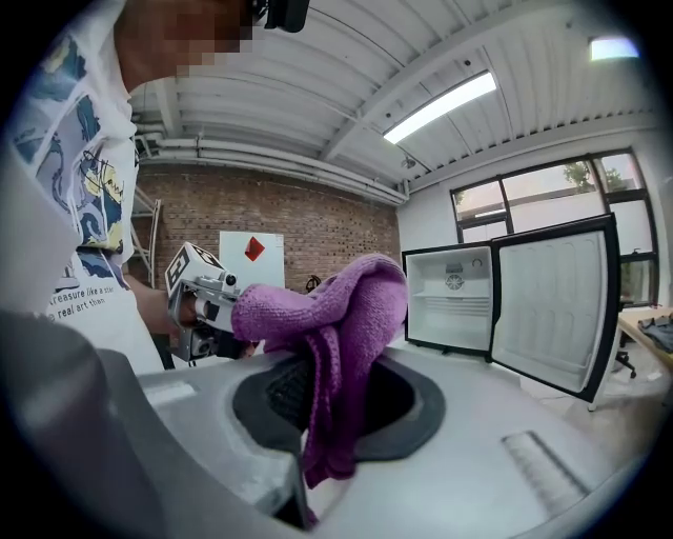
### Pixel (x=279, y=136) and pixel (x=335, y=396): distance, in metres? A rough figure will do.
2.34 m

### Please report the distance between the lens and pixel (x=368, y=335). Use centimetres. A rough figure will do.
9 cm

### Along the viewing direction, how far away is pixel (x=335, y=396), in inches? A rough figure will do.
3 in

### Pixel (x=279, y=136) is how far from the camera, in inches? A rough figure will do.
61 in

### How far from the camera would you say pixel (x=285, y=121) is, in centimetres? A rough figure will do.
135 cm

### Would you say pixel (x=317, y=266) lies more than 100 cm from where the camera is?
yes

